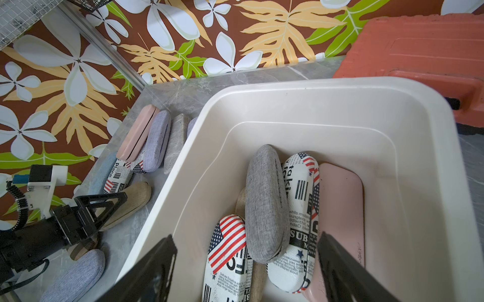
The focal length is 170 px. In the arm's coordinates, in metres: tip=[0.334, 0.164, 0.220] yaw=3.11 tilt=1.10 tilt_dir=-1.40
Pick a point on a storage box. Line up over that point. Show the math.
Storage box: at (377, 126)
Spot straight below the gripper: (277, 259)
Error right in the image ≈ 0.121 m
Error up in the image ≈ 0.108 m
Image right, in the arm's axes = (cos(yaw), sin(yaw)) = (cos(3.11), sin(3.11)) = (-1.000, 0.032)
Image up, in the arm's axes = (-sin(yaw), cos(yaw)) = (-0.032, -1.000)
Move = error right × image right + error up × image up = 0.121 × (-1.000, 0.032) + 0.108 × (-0.032, -1.000) = (-0.124, -0.104) m
Goal = tip + move = (0.334, 0.164) + (-0.124, -0.104) = (0.210, 0.060) m
Length of the move = √((-0.124)² + (-0.104)²) = 0.162 m
Already lined up (within 0.02 m)? 0.162 ≥ 0.02, so no
